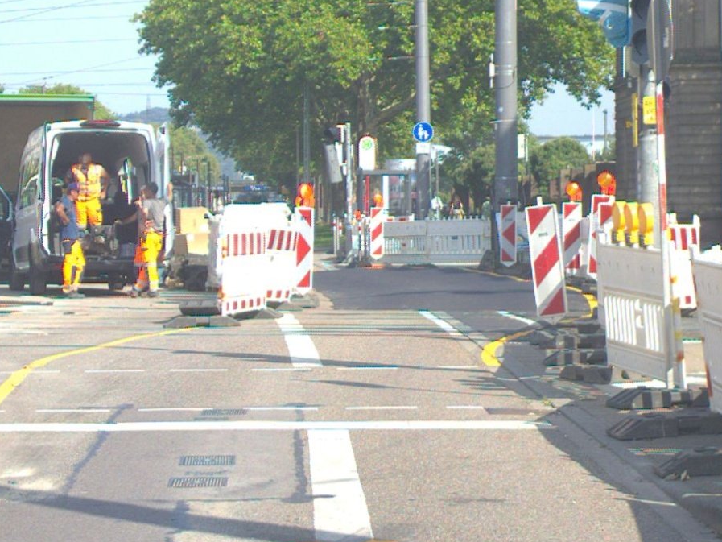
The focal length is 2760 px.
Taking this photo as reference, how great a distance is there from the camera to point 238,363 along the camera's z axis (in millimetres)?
22823

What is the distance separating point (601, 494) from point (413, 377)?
25.7ft

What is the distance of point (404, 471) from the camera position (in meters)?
14.5

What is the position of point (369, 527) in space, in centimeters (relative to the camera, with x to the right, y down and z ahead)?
(4, 111, 1207)

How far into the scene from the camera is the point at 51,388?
2038cm

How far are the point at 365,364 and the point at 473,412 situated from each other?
184 inches

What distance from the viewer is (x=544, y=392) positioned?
20.5 metres

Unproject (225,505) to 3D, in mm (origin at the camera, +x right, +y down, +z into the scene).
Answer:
(-643, 1106, 13114)

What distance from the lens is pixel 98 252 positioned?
4278 cm

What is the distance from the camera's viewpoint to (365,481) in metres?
14.0

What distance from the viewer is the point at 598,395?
1934 centimetres

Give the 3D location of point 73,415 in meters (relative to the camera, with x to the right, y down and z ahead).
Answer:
(-1.87, 0.93, 17.99)

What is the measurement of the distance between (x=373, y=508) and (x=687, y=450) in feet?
10.4

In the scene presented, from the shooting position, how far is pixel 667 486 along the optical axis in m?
13.9

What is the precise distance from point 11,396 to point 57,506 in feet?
20.0

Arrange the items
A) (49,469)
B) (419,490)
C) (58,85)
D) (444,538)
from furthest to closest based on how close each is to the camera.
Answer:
(58,85) → (49,469) → (419,490) → (444,538)

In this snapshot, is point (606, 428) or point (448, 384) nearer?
point (606, 428)

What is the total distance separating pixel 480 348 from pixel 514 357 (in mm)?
1020

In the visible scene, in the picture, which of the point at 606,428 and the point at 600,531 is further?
the point at 606,428

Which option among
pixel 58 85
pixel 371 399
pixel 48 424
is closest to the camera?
pixel 48 424

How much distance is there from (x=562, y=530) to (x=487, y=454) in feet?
10.7

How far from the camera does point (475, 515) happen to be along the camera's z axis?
12598mm

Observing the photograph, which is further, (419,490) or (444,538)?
(419,490)
